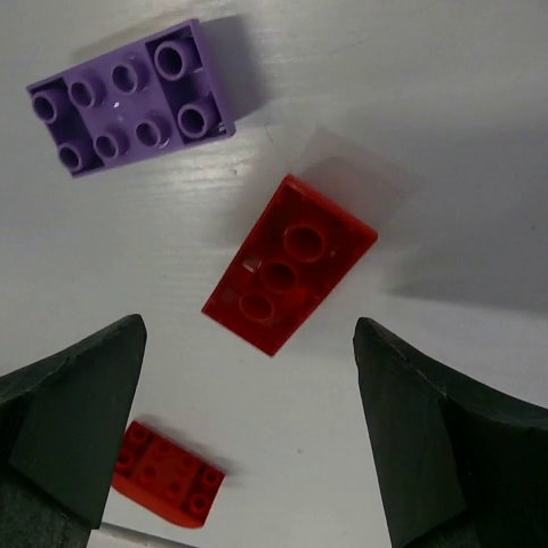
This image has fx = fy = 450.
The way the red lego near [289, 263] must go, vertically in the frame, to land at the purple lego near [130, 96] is up.
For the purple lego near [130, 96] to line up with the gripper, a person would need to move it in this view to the right.
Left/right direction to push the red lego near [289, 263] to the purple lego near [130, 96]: left.
